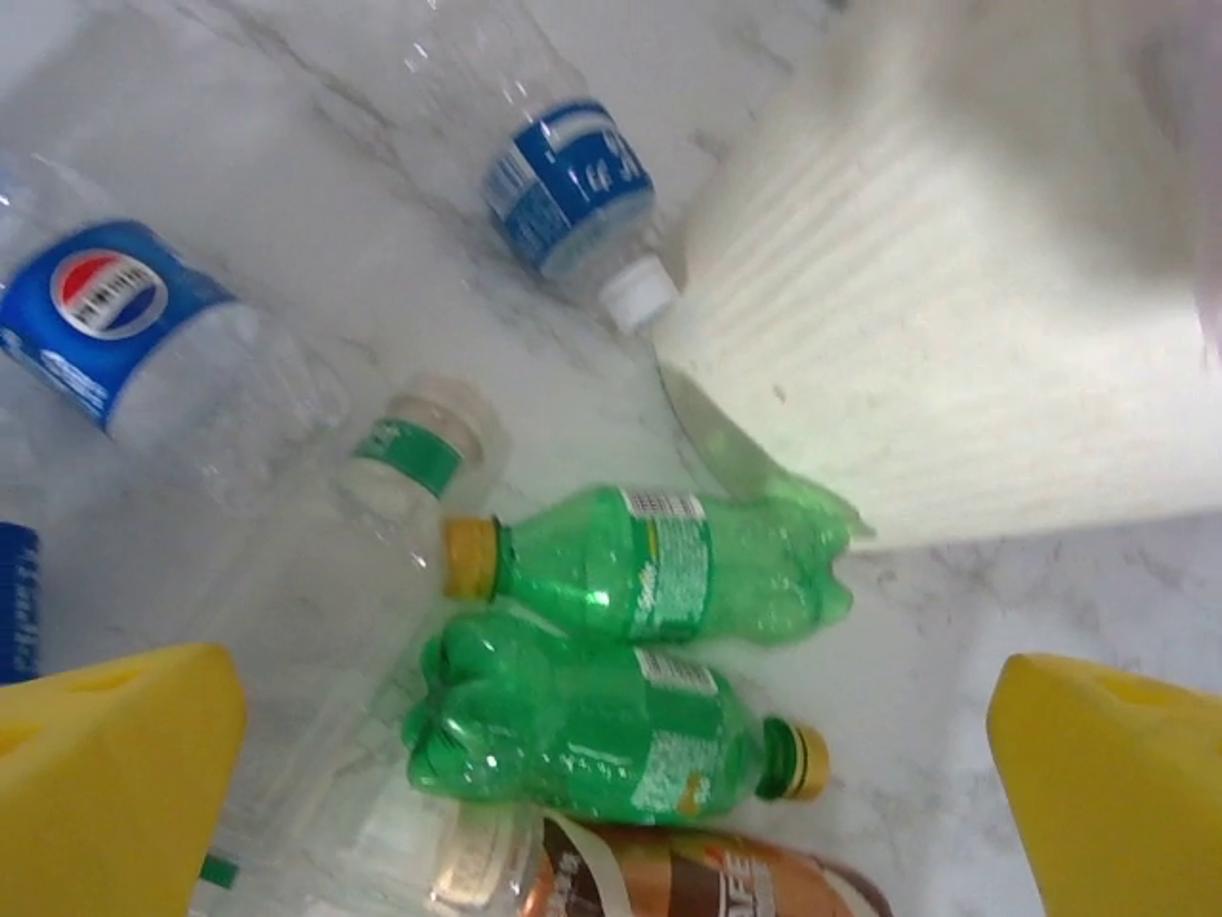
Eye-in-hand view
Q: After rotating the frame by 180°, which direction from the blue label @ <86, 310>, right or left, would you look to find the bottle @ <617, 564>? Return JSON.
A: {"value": "left"}
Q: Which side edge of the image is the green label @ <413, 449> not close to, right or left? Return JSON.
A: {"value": "right"}
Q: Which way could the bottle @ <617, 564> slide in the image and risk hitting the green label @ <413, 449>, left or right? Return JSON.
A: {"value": "left"}
